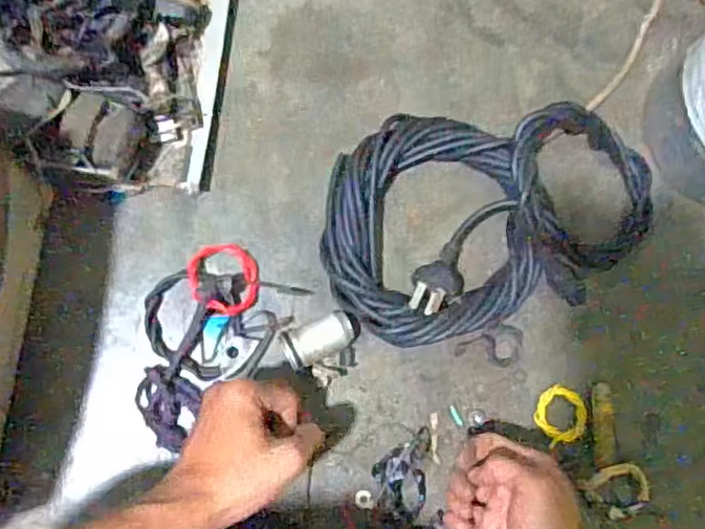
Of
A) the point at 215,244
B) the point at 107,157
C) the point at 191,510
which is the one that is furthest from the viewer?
the point at 215,244

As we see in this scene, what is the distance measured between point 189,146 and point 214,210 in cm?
5.3

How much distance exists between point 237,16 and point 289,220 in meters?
0.172

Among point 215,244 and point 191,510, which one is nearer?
point 191,510

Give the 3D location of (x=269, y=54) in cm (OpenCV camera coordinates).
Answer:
(-6.8, -17.1, 53.9)

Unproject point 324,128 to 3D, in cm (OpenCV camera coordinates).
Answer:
(-2.3, -11.1, 53.6)

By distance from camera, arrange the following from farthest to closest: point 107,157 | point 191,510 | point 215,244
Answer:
point 215,244 → point 107,157 → point 191,510

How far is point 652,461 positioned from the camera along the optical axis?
0.512 metres

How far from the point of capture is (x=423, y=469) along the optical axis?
50.6cm

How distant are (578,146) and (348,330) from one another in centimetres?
25.0

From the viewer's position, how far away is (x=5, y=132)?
1.512 ft

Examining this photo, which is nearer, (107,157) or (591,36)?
(107,157)

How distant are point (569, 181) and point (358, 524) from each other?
0.333 meters

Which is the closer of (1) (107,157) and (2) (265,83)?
(1) (107,157)

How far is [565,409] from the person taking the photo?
1.682 ft

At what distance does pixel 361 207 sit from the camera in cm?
50.6

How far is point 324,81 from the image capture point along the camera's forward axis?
54.4 cm

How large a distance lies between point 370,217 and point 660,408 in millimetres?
290

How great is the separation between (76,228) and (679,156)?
0.498m

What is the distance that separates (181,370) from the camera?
502mm

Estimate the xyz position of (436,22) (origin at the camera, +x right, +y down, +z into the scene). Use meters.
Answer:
(0.071, -0.204, 0.558)

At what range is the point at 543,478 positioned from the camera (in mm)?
410

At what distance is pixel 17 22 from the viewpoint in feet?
1.442
